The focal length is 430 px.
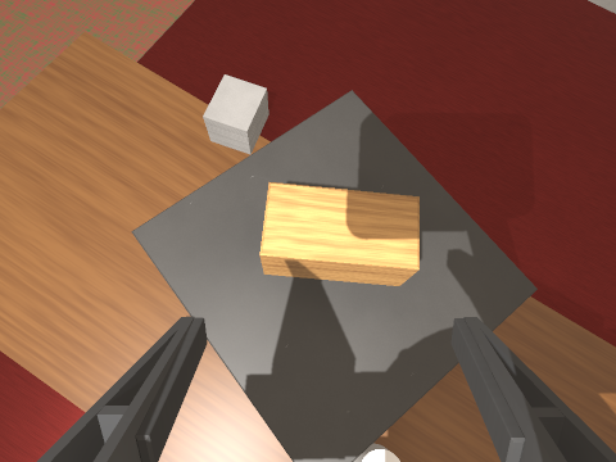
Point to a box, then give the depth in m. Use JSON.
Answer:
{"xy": [330, 331], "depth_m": 0.221}

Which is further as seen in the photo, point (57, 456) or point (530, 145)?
point (530, 145)

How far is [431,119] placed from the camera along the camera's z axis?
15.10 inches

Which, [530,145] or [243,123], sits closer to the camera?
[243,123]

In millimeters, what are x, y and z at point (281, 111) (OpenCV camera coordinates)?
(-23, -106, 379)

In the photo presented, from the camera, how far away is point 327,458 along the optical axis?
0.663 ft

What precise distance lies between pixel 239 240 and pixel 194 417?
0.141 m

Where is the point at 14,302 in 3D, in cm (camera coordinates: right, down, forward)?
(-21.0, 5.1, 31.4)

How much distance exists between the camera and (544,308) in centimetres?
32.9

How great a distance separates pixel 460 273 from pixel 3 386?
0.309 metres

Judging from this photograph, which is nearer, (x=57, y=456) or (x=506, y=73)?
(x=57, y=456)

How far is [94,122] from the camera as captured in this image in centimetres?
36.5

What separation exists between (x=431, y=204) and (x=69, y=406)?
0.896ft

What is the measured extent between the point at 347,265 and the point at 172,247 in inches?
3.84

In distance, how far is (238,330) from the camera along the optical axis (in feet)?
0.721

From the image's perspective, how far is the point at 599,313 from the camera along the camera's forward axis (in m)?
0.332

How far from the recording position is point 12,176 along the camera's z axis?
1.134ft

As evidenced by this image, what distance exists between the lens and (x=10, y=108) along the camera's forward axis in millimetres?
365

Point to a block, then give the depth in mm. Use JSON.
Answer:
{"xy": [340, 235], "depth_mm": 196}
